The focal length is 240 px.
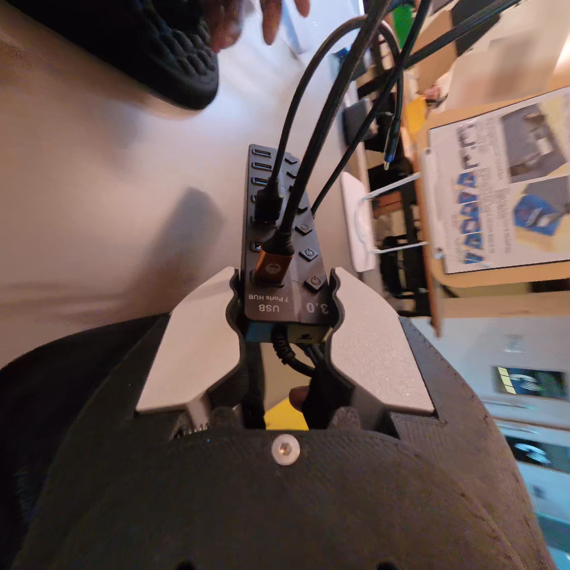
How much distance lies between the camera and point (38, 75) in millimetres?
137

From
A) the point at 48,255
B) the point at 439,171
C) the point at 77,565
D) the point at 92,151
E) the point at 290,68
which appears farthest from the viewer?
the point at 439,171

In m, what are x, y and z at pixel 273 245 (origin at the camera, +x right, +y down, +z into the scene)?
(-0.005, -0.017, 0.106)

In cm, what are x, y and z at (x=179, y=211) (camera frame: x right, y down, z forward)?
(-8.8, -6.2, 20.0)

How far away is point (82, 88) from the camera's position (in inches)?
6.05

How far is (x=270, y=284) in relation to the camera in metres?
0.116

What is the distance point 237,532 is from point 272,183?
14.0cm

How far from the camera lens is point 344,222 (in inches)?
20.02

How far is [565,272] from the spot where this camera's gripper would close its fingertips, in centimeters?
54.2

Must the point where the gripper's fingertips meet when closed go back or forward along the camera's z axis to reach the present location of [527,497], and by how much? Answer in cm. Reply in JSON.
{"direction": "back", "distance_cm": 9.8}

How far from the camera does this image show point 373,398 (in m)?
0.064

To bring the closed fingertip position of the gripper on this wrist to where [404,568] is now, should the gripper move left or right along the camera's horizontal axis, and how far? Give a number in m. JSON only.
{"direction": "right", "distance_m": 0.019}

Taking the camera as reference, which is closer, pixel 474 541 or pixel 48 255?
pixel 474 541

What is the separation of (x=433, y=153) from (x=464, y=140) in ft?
0.169

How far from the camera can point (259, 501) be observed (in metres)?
0.043

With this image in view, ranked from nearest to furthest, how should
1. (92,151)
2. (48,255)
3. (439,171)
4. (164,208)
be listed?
(48,255) → (92,151) → (164,208) → (439,171)

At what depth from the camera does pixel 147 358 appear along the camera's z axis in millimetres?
74

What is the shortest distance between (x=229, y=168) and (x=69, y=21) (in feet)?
0.441

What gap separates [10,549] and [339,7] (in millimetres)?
639

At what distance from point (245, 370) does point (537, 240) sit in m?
0.568

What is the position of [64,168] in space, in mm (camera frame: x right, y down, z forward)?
(-131, -69, 142)

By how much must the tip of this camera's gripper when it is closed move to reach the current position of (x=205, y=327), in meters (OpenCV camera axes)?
(-0.028, 0.023, -0.058)

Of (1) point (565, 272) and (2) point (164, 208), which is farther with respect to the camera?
(1) point (565, 272)

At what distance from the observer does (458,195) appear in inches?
17.62

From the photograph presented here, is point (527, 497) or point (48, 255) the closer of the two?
point (527, 497)

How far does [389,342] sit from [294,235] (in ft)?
0.270

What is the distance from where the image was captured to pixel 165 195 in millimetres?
191
